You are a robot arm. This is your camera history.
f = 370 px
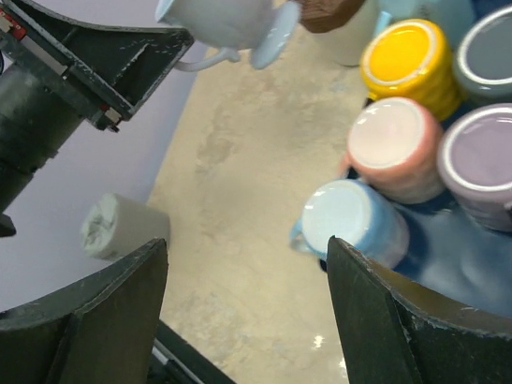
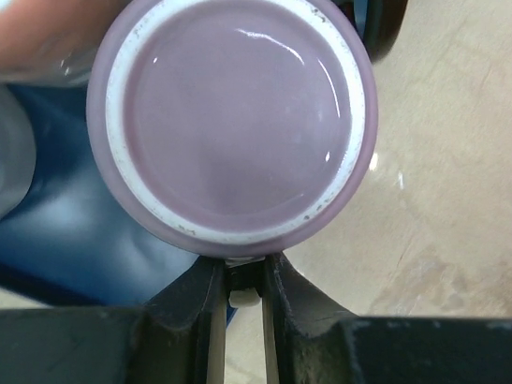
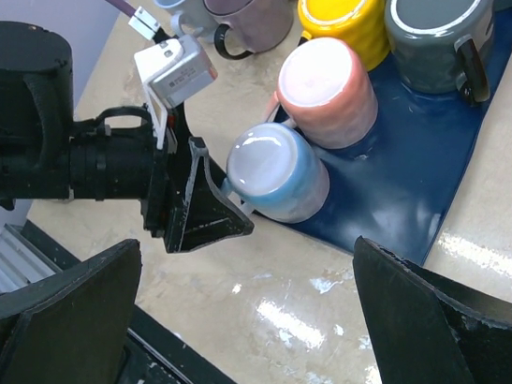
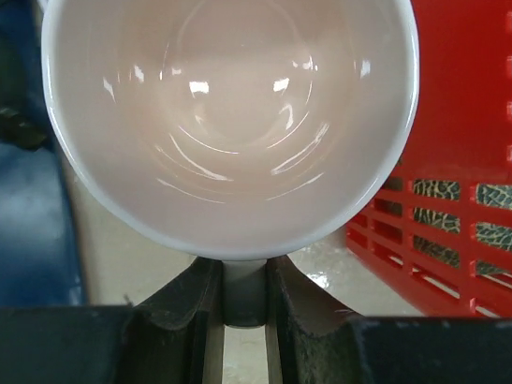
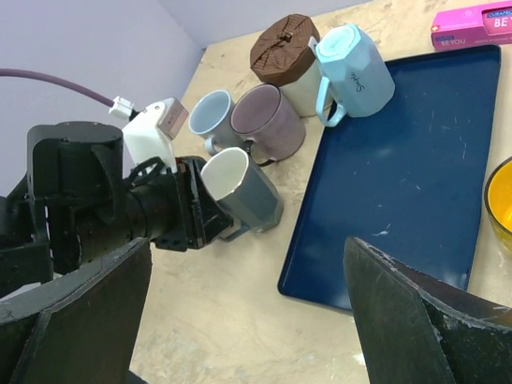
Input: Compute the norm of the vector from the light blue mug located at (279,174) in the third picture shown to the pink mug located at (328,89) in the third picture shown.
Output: about 8.8 cm
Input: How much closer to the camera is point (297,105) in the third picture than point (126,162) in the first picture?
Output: 36.9 cm
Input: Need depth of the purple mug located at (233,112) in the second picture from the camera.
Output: about 9.9 cm
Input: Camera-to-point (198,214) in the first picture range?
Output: about 61.6 cm
